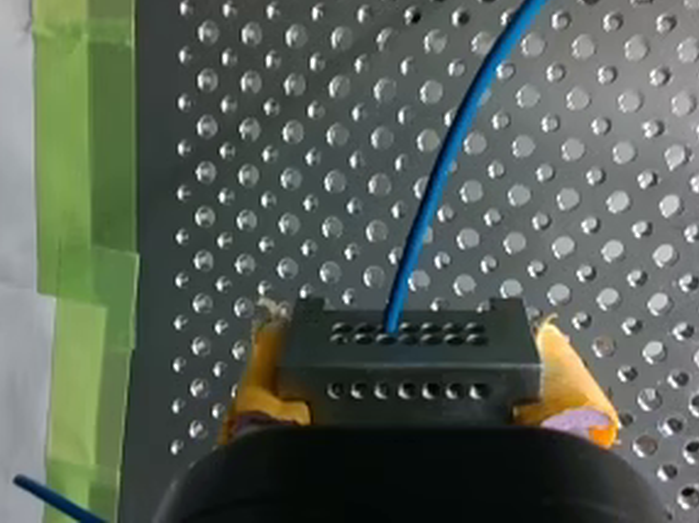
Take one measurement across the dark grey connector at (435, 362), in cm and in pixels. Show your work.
Actual span: about 4.4 cm
Endpoints: (277, 362), (538, 362)
Span in pixels = 538 - 277 = 261 px
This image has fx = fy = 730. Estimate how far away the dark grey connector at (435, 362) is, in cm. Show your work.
Distance = focal length * actual span / span in pixels = 730 * 4.4 / 261 = 12.3 cm
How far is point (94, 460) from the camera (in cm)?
36.2
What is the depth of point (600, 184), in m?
0.302
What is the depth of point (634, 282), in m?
0.306
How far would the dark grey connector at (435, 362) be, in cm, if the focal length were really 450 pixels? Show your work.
Distance = focal length * actual span / span in pixels = 450 * 4.4 / 261 = 7.6 cm
